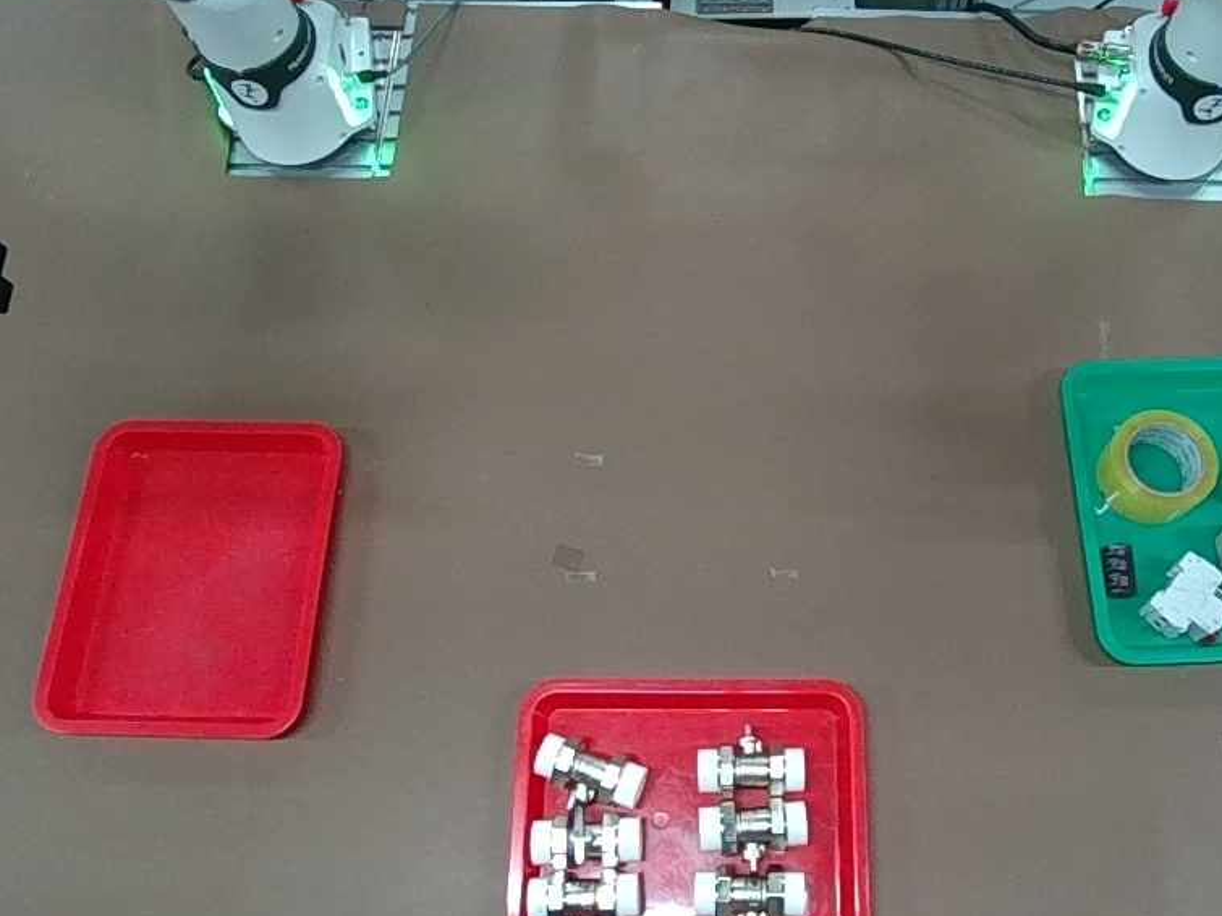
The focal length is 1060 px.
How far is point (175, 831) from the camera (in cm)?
102.1
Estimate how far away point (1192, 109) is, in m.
1.163
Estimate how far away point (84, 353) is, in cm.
119.3
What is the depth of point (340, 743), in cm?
104.7
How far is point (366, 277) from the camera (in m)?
1.222
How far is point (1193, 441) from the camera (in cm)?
109.6
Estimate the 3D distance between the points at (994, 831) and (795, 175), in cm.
77.4
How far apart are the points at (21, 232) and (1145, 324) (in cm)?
131.0
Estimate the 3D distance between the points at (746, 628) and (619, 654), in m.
0.134
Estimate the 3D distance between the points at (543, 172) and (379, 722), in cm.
67.1
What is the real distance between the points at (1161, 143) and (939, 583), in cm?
58.7
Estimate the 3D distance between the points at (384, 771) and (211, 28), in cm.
78.2
